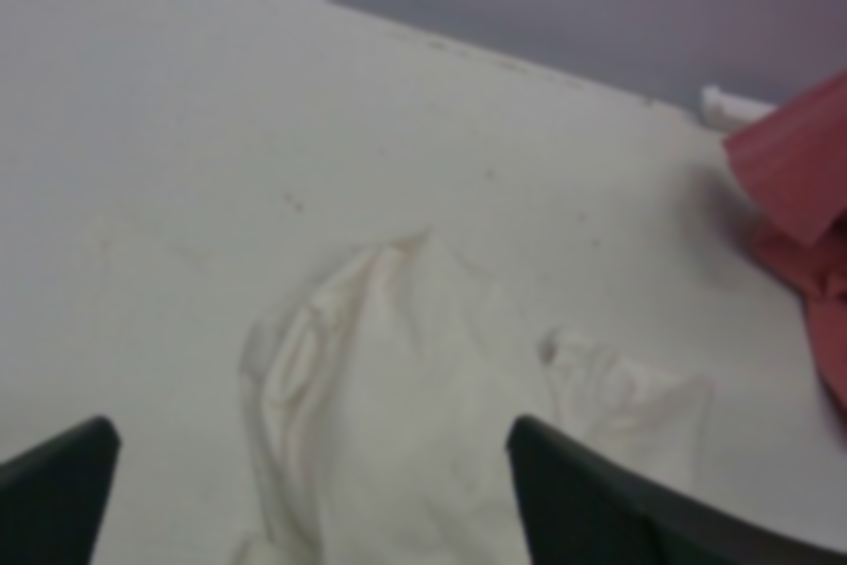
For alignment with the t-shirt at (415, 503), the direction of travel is right.
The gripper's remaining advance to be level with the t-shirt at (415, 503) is 95 millimetres.
